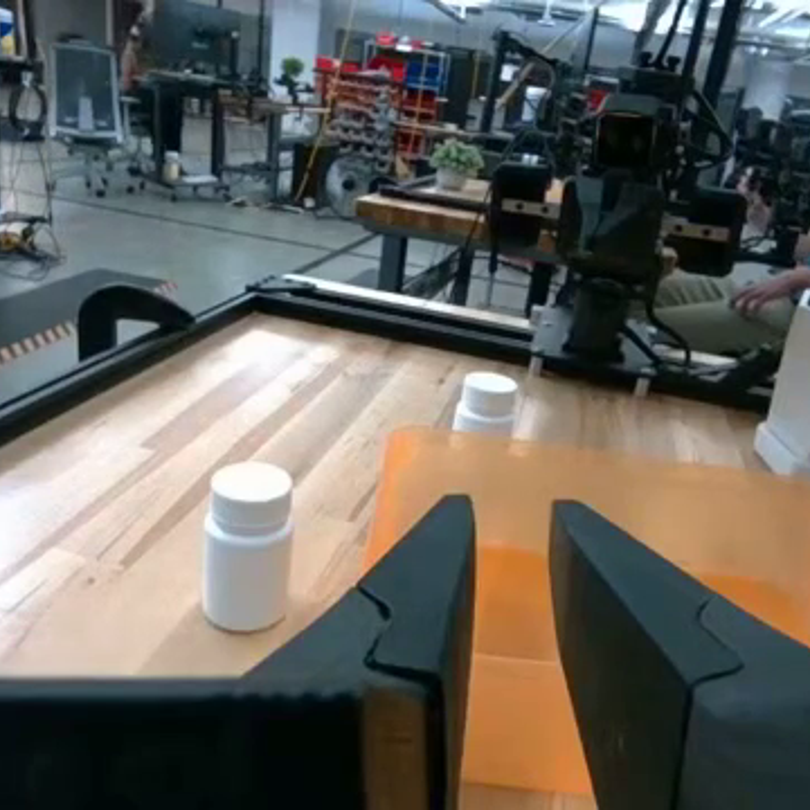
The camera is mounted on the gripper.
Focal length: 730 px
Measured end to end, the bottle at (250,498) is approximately 8 cm.
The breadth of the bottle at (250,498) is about 4 cm.
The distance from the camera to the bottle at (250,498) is 31 cm.
